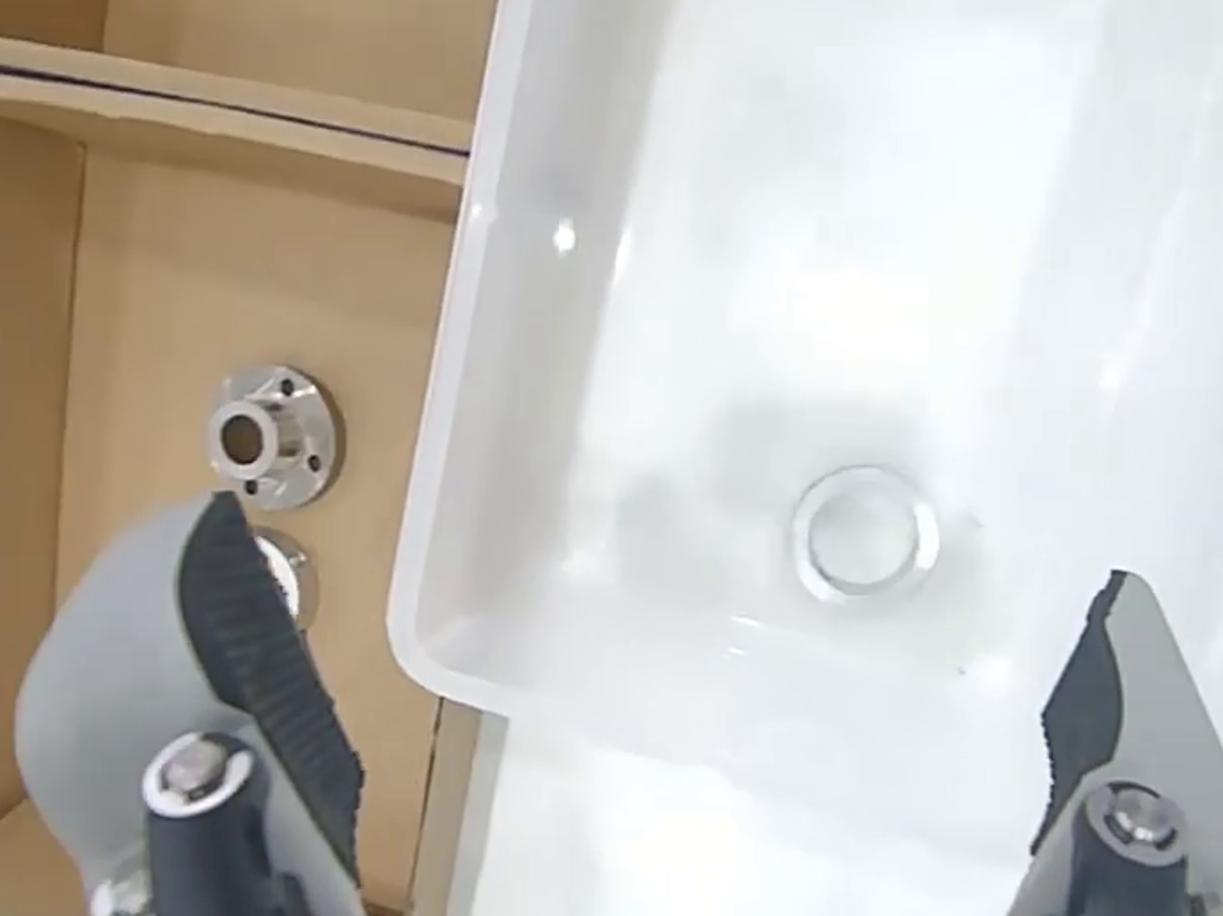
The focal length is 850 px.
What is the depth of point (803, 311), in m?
0.283
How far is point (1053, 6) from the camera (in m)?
0.255
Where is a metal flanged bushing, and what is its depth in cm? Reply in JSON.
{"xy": [270, 441], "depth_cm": 30.4}
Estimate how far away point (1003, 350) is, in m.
0.274
